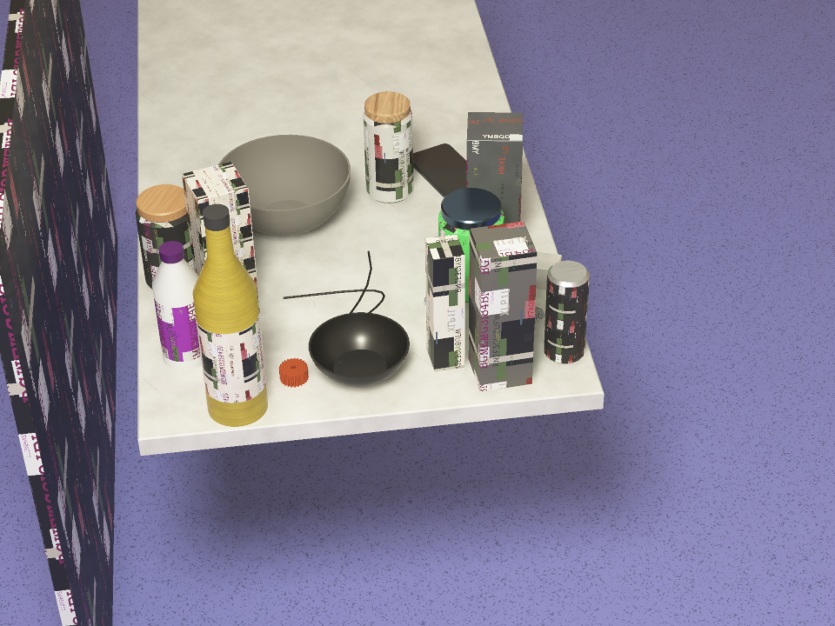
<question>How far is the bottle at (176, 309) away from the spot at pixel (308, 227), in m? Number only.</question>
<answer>0.31</answer>
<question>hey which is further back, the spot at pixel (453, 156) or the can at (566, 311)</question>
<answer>spot at pixel (453, 156)</answer>
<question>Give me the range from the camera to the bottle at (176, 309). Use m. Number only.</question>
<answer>2.06</answer>
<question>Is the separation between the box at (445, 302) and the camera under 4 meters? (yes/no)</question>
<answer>yes</answer>
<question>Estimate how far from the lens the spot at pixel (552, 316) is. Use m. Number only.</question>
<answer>2.08</answer>
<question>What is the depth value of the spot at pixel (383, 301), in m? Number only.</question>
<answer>2.23</answer>
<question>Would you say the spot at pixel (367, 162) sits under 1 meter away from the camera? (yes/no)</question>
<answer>no</answer>
